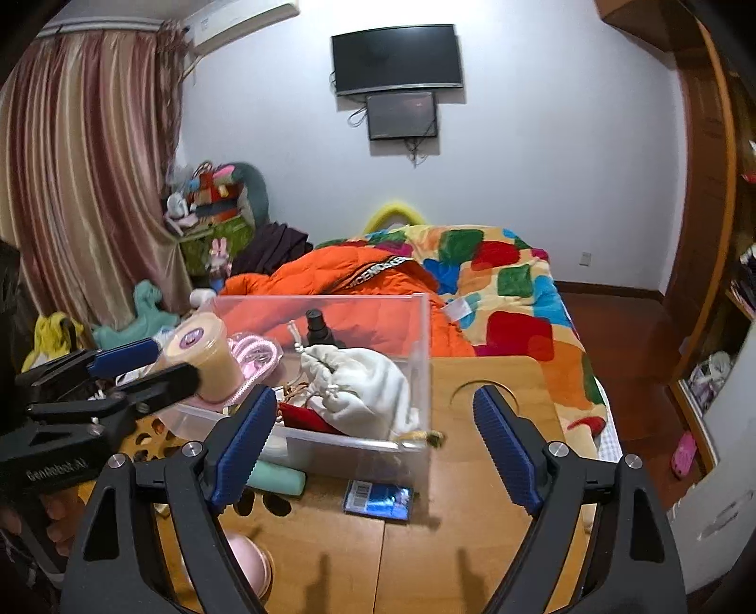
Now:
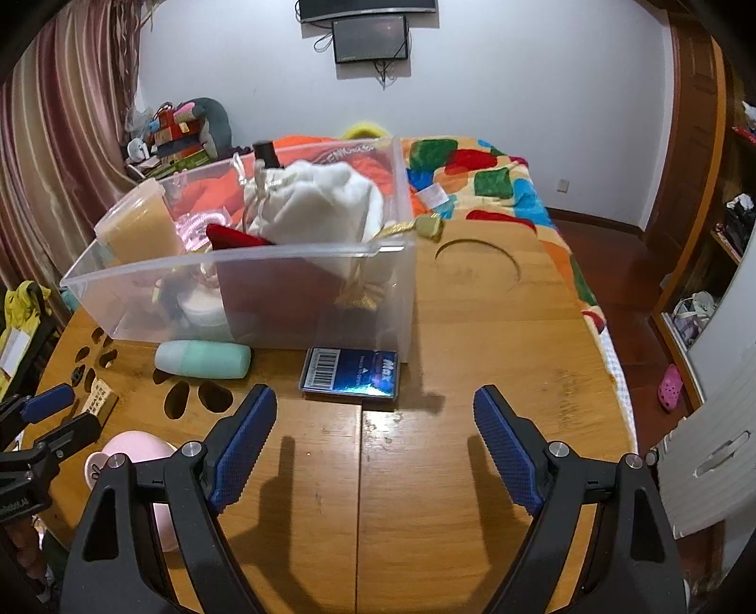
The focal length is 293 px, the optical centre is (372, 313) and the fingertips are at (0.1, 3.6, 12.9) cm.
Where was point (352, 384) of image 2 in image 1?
[379, 507]
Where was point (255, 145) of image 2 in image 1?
[307, 310]
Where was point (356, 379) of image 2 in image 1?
[382, 504]
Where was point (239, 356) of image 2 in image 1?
[297, 481]
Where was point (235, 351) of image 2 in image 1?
[294, 477]
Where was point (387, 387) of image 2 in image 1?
[403, 511]
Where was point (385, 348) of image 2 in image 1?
[404, 486]
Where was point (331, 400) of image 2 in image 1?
[363, 517]
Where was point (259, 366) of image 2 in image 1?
[311, 487]
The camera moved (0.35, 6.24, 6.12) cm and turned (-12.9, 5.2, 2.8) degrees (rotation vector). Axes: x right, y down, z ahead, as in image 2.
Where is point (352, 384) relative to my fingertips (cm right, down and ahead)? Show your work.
Same point in image 1: (379, 507)
Lens distortion: too large to triangulate
Depth ≈ 14.1 cm
Right of the camera = (x - centre x) × depth / focal length = (352 - 372) × 14.1 / 293 = -1.0 cm
Down from the camera = (y - centre y) × depth / focal length = (384 - 313) × 14.1 / 293 = 3.4 cm
From the fingertips = (right, down, depth) - fingertips = (-1.0, 3.4, 14.1) - (0.1, 3.6, 12.9) = (-1.1, -0.2, 1.2) cm
If I closed now, would that point be between the fingertips? maybe
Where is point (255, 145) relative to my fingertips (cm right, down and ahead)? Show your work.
Same point in image 1: (307, 310)
Lens distortion: too large to triangulate
Depth ≈ 15.3 cm
Right of the camera ≈ -7.4 cm
Down from the camera ≈ -10.7 cm
From the fingertips = (right, down, depth) - fingertips = (-7.4, -10.7, 15.3) - (0.1, 3.6, 12.9) = (-7.5, -14.3, 2.4) cm
If I closed now, would that point be between the fingertips? no
